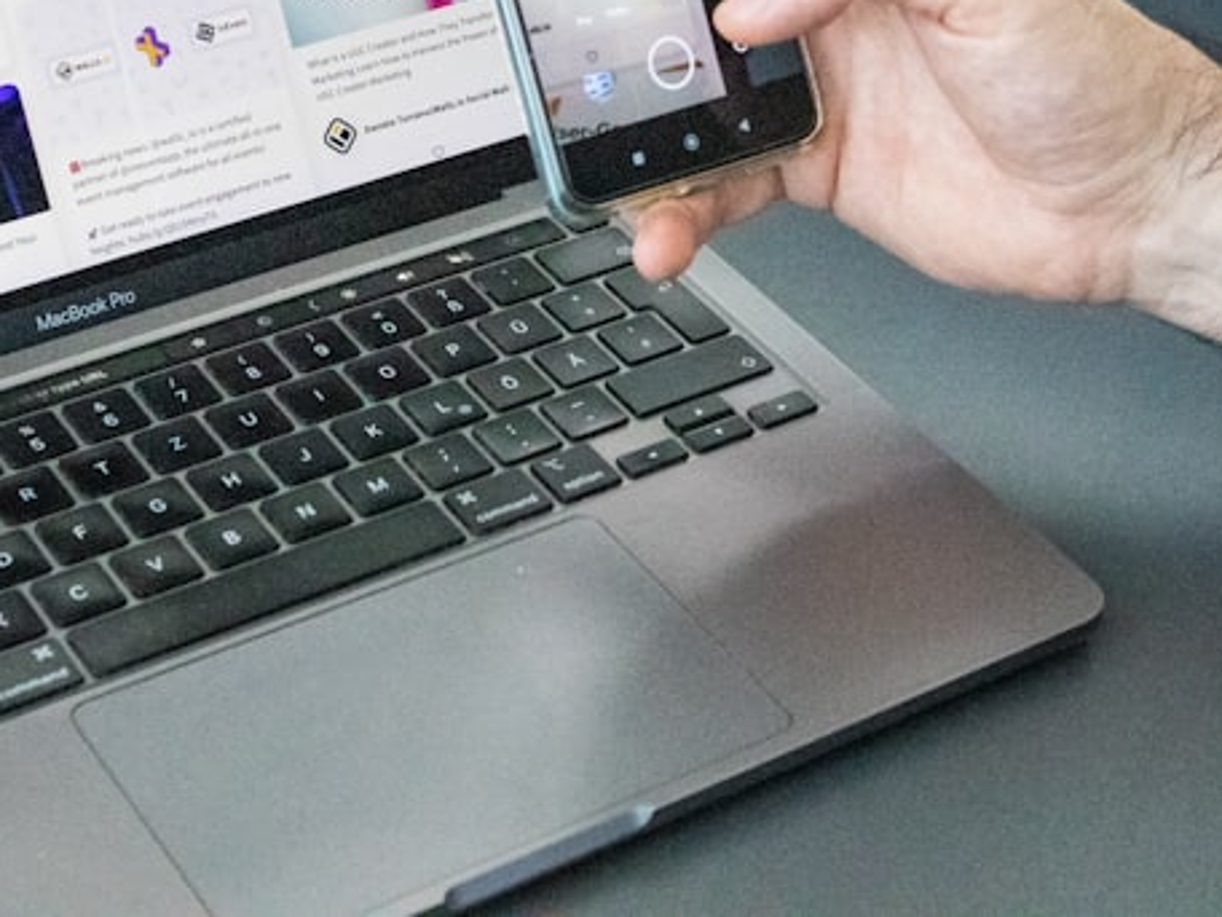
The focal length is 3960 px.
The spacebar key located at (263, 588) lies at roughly 0.87 m from the camera.
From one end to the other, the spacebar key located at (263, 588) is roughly 0.09 m.
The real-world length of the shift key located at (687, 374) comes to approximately 0.04 m.
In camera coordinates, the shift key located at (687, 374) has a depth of 0.94 m.
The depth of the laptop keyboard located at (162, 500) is 0.88 m.
